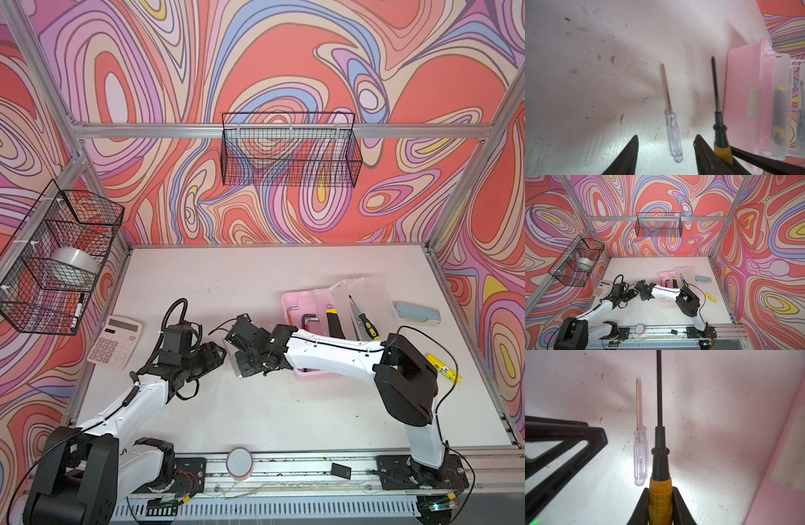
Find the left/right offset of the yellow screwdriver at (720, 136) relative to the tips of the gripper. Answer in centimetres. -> 7.0 cm to the right
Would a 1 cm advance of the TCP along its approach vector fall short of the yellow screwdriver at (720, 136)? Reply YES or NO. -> YES
